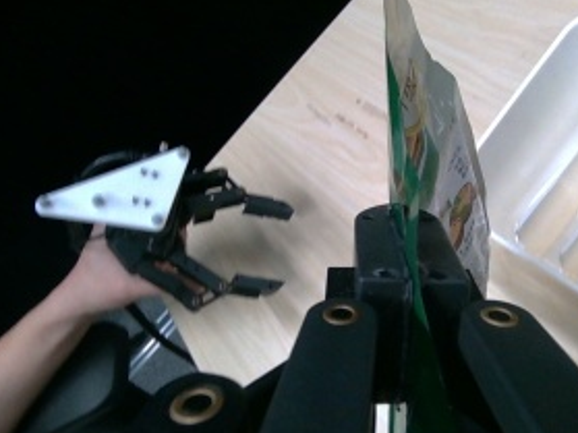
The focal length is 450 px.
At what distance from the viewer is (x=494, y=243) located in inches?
12.07

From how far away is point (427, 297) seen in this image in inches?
2.99

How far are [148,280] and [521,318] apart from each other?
32.5 centimetres

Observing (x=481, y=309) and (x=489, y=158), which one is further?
(x=489, y=158)

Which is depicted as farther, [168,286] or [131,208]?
[168,286]

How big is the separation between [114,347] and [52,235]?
0.63m

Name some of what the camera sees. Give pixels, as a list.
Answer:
- bag (421, 154)

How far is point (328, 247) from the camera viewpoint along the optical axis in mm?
393

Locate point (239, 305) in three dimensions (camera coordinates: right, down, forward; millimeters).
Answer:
(-44, 82, 426)

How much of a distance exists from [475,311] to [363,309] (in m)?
0.02

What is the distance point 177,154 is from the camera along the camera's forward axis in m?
0.32

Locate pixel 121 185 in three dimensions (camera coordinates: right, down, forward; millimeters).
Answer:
(-107, -20, 307)

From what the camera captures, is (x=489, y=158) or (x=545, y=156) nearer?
(x=489, y=158)

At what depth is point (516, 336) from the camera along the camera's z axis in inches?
2.41

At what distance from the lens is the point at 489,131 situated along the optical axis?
25.6 cm

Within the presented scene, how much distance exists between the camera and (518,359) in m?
0.06

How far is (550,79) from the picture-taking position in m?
0.26

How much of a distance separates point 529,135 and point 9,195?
91.1 centimetres
